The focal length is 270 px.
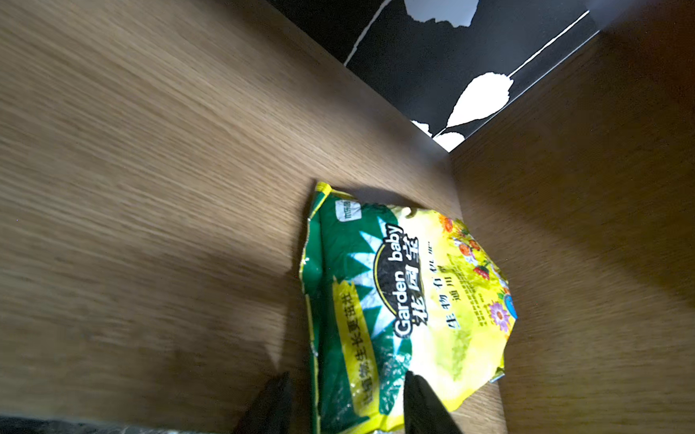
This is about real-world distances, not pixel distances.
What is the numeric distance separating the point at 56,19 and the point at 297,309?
14.3 cm

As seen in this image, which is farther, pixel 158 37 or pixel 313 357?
pixel 158 37

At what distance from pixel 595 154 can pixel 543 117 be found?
57mm

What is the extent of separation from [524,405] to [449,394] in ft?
0.300

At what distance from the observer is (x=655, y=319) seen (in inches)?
5.17

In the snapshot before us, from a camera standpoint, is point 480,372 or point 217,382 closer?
point 217,382

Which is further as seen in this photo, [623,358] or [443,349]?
[623,358]

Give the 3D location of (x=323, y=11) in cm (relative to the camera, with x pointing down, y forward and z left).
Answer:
(-18.8, 27.2, 2.4)

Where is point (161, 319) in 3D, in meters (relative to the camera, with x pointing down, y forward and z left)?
(0.031, 0.083, 0.059)

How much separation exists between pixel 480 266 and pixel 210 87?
170mm

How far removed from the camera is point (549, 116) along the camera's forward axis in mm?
222

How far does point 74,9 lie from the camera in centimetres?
11.3

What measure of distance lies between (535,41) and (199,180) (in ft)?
1.373

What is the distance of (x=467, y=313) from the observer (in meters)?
0.129

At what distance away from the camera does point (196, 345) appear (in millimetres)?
85

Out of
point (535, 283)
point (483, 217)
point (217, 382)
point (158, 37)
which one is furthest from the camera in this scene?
point (483, 217)

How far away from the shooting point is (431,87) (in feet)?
1.226

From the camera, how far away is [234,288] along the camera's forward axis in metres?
0.100

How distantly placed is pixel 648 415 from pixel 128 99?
25.9 centimetres

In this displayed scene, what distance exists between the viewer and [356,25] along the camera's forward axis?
28.6cm

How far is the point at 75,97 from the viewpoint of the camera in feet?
0.321

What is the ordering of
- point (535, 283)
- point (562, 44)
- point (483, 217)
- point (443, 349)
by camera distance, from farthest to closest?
point (562, 44) > point (483, 217) > point (535, 283) > point (443, 349)

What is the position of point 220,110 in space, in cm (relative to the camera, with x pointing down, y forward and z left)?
(-4.9, 13.3, 6.3)
